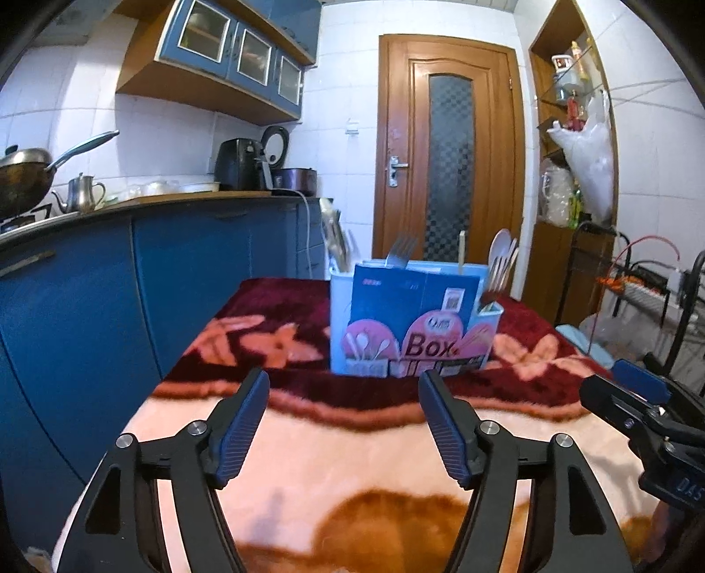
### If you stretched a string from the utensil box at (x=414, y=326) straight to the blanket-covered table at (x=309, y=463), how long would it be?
My estimate is 15.2 centimeters.

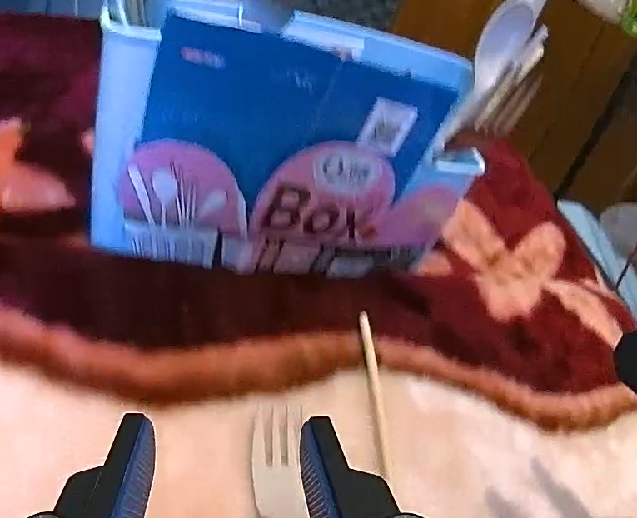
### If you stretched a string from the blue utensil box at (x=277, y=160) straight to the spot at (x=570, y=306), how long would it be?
My estimate is 24.3 centimeters.

